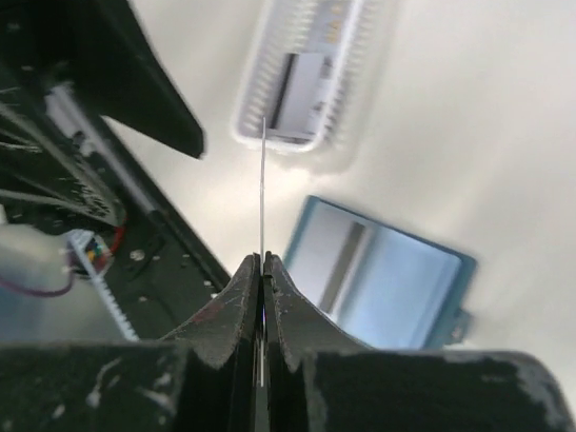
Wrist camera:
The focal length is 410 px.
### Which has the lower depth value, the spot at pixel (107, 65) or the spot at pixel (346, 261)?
The spot at pixel (107, 65).

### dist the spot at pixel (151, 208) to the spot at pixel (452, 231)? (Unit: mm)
Roughly 342 mm.

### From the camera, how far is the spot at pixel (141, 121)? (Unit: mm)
Roughly 185 mm.

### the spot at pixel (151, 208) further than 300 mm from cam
Yes.

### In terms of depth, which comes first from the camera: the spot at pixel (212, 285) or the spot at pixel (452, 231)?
The spot at pixel (452, 231).

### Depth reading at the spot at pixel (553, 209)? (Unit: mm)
Roughly 315 mm.

